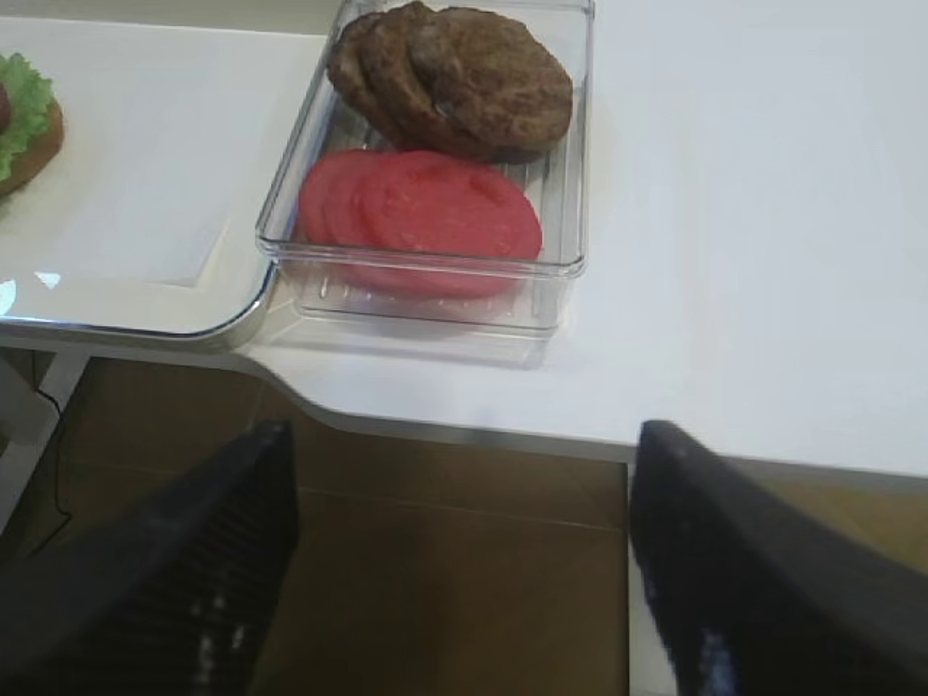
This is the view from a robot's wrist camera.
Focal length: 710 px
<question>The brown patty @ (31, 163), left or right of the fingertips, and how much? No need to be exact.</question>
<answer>From here, 22 cm to the left.</answer>
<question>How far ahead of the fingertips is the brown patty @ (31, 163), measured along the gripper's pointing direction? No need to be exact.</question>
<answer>26 cm in the pointing direction.</answer>
